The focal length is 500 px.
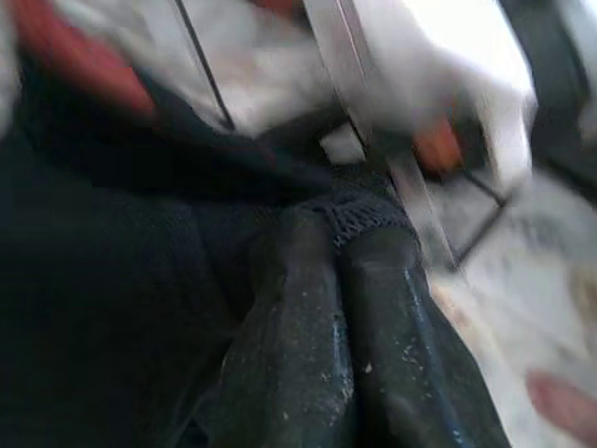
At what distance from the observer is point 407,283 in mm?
68

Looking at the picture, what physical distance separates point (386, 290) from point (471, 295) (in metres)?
0.907

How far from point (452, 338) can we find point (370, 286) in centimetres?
1.2

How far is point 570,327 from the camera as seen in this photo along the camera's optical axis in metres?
0.924

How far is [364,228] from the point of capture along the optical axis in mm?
87

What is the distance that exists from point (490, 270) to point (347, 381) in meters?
0.961

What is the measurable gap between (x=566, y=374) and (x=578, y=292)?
0.550 ft

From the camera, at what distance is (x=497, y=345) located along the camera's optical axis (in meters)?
0.883

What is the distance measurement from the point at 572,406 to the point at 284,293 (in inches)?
38.26

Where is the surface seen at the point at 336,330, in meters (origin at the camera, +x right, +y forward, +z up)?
(0.005, 0.063, -0.013)

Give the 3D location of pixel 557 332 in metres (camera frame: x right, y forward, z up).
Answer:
(0.472, 0.915, -0.198)

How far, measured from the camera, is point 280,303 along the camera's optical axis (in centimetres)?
6.4

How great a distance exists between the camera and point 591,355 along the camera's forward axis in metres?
0.911

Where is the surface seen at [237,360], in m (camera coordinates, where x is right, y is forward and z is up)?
(-0.007, 0.061, -0.017)

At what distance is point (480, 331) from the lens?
886 millimetres

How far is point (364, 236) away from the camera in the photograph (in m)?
0.084

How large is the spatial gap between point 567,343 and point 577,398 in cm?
9.5

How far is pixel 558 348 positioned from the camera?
90.3 centimetres
